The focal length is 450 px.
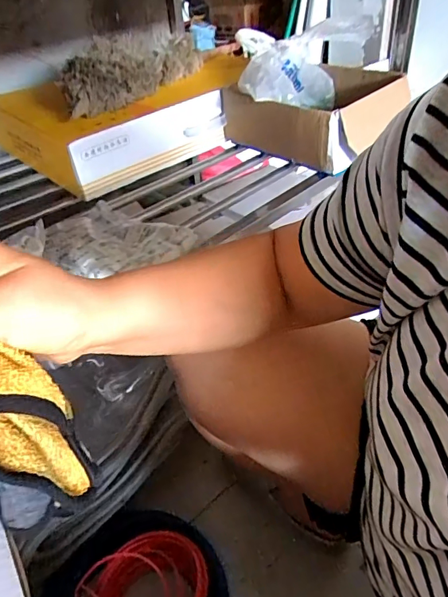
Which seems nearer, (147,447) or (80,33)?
(147,447)

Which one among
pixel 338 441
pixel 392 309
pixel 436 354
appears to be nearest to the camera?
pixel 436 354

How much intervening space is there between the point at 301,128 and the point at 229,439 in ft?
1.901

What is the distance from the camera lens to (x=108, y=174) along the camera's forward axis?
0.826m

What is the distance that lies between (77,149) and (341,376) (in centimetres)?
59.5

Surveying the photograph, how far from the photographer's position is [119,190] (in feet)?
2.776

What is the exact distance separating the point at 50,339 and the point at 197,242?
445 millimetres

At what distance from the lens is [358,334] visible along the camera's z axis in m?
0.448

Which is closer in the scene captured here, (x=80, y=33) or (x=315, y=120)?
(x=315, y=120)

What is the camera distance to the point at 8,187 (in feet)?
2.966

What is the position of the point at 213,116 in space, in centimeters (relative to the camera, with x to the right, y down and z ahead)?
(-2.3, -38.4, 93.4)

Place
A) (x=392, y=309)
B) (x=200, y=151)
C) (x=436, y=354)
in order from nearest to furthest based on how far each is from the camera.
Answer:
(x=436, y=354), (x=392, y=309), (x=200, y=151)

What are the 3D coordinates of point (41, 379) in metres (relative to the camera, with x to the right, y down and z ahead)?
(-0.093, 0.041, 0.227)

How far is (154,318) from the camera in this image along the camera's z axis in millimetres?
295

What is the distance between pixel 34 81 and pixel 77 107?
42.5 cm

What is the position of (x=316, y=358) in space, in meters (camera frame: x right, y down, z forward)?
(0.093, 0.060, 0.446)

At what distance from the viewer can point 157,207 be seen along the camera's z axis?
804mm

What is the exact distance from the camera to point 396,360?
281mm

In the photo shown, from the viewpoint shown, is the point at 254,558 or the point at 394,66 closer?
the point at 254,558

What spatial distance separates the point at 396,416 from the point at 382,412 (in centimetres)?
1.1

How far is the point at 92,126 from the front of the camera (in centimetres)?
81.8

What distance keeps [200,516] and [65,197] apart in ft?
2.051

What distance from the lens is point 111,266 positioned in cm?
58.6
